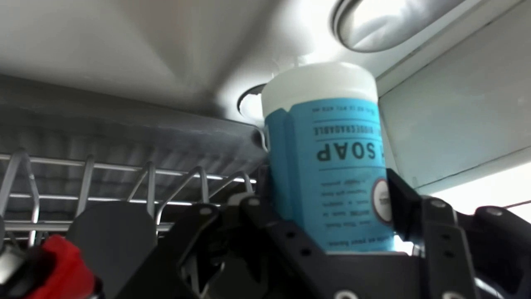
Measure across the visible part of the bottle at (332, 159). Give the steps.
Physical size ≈ 5.3 cm
Opposite edges: (270, 166), (383, 154)
Apparent size = √((383 - 270)² + (166 - 154)²) = 114 px
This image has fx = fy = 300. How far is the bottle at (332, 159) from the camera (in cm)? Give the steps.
Distance = focal length × physical size / apparent size = 300 × 5.3 / 114 = 13.9 cm
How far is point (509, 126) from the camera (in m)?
0.160
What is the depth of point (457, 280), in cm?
7.4
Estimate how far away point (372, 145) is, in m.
0.138
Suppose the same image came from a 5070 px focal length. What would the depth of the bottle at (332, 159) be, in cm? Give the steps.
Distance = focal length × physical size / apparent size = 5070 × 5.3 / 114 = 235.7 cm
